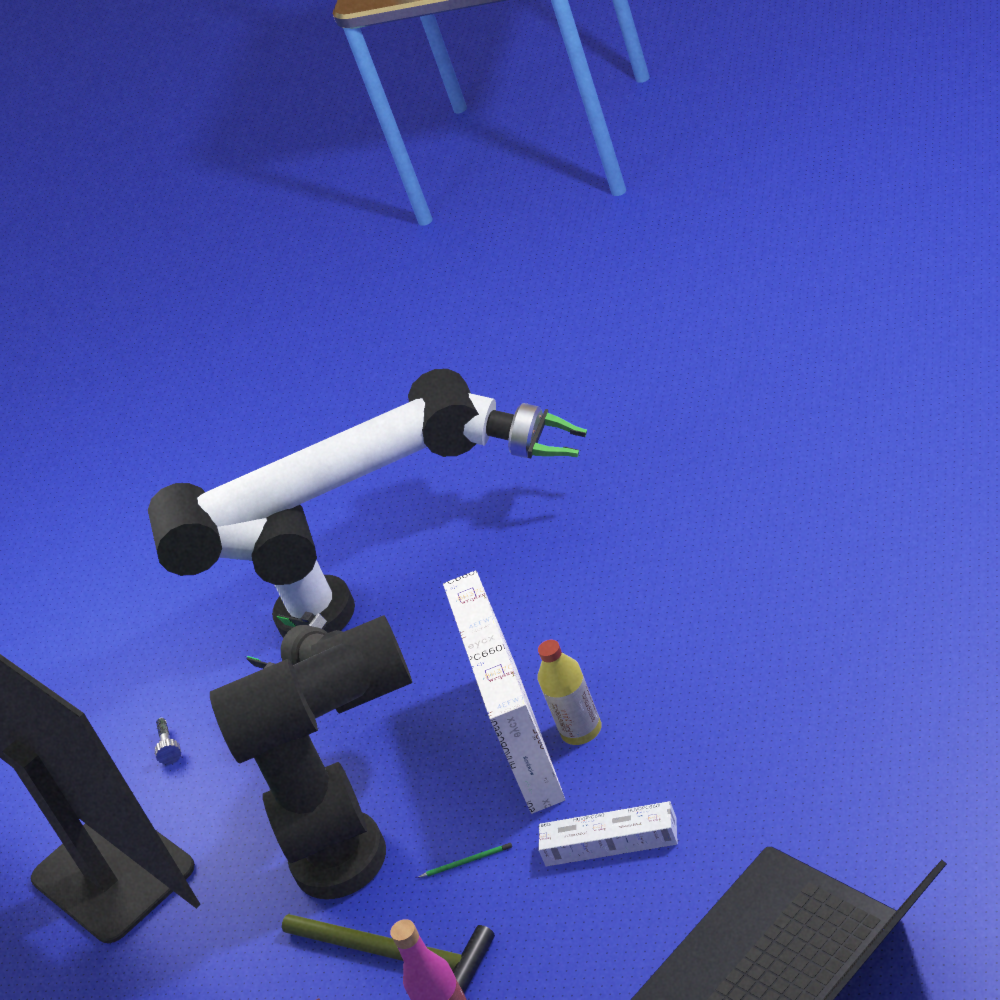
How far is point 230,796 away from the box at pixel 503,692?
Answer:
1.7 ft
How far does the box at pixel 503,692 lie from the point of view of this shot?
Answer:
9.5 ft
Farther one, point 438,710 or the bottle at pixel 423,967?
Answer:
point 438,710
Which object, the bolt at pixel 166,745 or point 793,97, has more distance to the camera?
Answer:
point 793,97
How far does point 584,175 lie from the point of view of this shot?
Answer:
13.5 ft
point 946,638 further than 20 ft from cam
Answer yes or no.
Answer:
no
